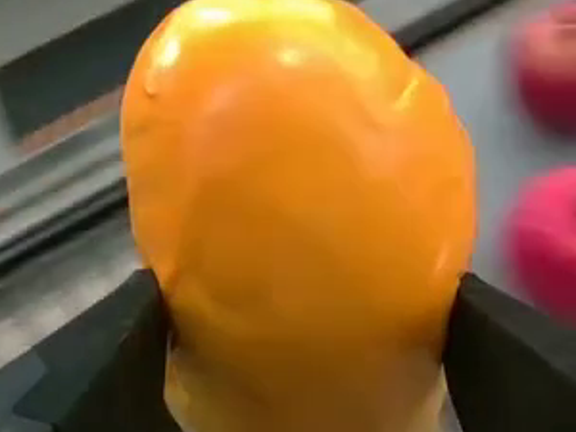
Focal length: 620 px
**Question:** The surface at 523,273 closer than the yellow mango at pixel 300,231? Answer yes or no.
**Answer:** no

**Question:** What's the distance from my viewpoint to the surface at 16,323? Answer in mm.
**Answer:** 393 mm

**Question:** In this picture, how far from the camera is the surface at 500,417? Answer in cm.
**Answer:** 8.7 cm

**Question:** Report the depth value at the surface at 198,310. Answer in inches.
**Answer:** 3.7 in

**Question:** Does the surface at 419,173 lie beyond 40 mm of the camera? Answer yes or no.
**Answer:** yes

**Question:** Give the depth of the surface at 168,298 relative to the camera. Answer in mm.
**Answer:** 97 mm

